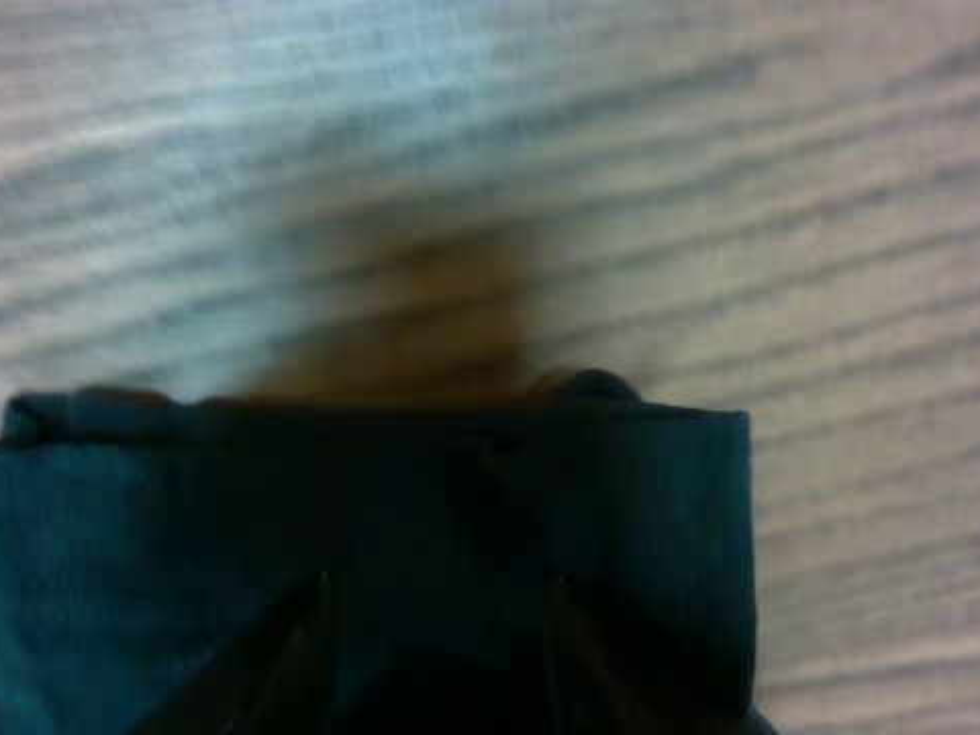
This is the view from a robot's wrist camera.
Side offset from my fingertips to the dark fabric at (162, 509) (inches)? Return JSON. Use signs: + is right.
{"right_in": -1.9}
